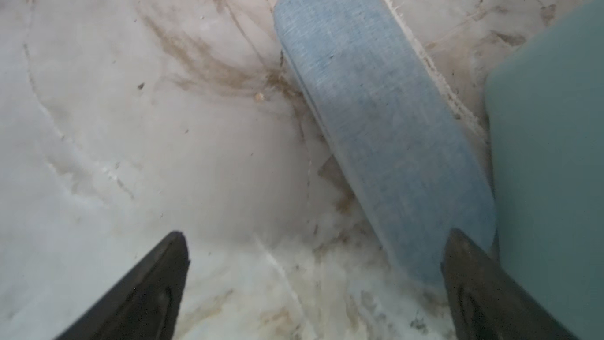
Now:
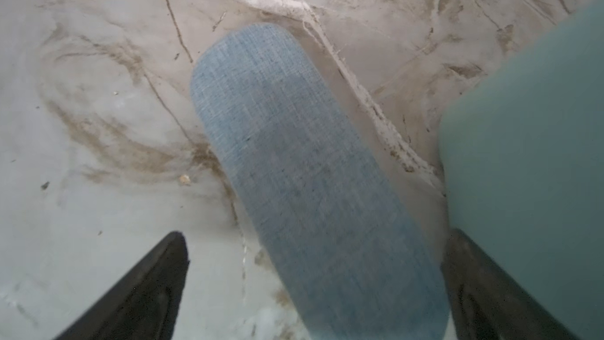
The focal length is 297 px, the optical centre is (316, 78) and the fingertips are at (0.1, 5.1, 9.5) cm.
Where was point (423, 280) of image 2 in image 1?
[477, 192]
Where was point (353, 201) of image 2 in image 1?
[421, 118]
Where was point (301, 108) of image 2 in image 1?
[377, 38]
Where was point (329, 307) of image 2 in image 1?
[398, 200]
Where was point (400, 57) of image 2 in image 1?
[452, 20]
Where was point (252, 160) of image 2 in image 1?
[335, 74]
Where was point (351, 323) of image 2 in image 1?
[416, 214]
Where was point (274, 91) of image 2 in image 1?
[354, 21]
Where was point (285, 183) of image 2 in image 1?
[363, 96]
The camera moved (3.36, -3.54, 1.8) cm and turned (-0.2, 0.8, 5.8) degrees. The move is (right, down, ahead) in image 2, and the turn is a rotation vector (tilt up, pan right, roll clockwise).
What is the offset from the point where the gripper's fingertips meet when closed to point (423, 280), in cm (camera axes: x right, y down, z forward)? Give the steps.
Match in image 1: (477, 192)
Lens distortion: small
Corrected for the turn = (477, 192) rotated by (0.2, -0.8, -5.8) degrees = (482, 173)
Parallax in y = 173 - 280 = -107 px
Pixels from centre = 173 - 78 = 95 px
Depth = (focal length * move down - pixels from centre * move ahead) / parallax = (297 * (-3.54) - 95 * 1.8) / (-107) = (-1051.38 - 171) / (-107) = -1222.38 / (-107) = 11.4 cm
Right of the camera: about 4.1 cm
Down from the camera: about 7.3 cm
Offset = (right, down, depth) - fingertips = (4.1, 7.3, 11.4) - (0.1, 5.1, 9.5) = (4.0, 2.2, 1.9) cm
Would the fingertips close on that exact spot? no
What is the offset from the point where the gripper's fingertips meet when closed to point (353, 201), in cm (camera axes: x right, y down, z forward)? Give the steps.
Match in image 1: (421, 118)
Lens distortion: small
Corrected for the turn = (421, 118) rotated by (0.2, -0.8, -5.8) degrees = (420, 106)
Parallax in y = 106 - 201 = -95 px
Pixels from centre = 106 - 78 = 28 px
Depth = (focal length * move down - pixels from centre * move ahead) / parallax = (297 * (-3.54) - 28 * 1.8) / (-95) = (-1051.38 - 50.4) / (-95) = -1101.78 / (-95) = 11.6 cm
Right of the camera: about 1.5 cm
Down from the camera: about 4.5 cm
Offset = (right, down, depth) - fingertips = (1.5, 4.5, 11.6) - (0.1, 5.1, 9.5) = (1.4, -0.6, 2.1) cm
Would the fingertips close on that exact spot? no
